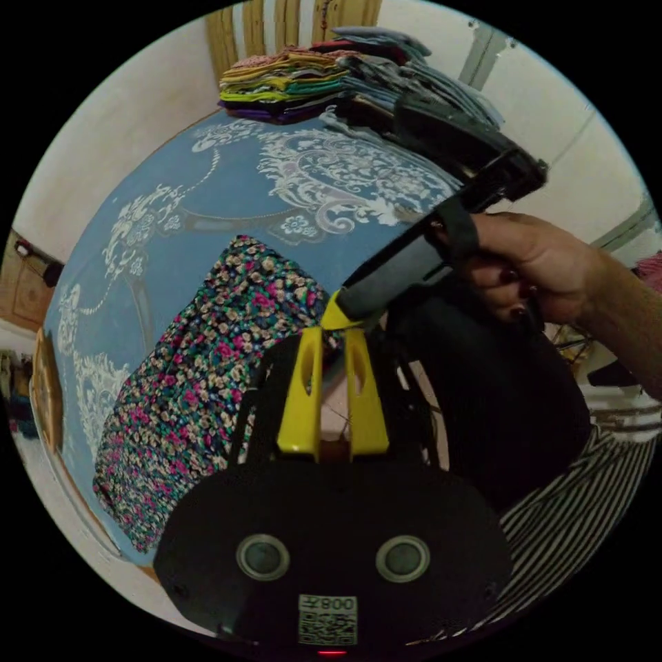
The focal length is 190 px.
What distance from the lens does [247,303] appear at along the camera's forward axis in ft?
1.058

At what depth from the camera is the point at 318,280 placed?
0.360 m

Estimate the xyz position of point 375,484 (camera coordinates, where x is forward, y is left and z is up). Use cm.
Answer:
(4.6, -1.2, -4.2)

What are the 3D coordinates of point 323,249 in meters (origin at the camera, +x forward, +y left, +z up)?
(0.379, 0.022, 0.185)

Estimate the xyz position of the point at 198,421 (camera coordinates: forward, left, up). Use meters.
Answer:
(0.282, 0.247, -0.150)

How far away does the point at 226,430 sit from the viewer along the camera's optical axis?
0.286m

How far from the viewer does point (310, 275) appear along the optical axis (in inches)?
14.23

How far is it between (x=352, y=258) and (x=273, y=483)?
0.394 meters

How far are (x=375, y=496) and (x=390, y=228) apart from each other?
0.483 meters

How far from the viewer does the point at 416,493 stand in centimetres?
4.3

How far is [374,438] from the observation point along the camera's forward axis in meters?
0.065

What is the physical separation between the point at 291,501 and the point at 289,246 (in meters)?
0.419

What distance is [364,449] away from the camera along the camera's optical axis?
62 mm

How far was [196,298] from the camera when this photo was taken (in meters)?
0.323

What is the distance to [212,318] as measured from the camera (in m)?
0.320

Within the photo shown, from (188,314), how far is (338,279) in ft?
1.004

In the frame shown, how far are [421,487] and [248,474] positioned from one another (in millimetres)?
53

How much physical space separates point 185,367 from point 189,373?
0.015 meters
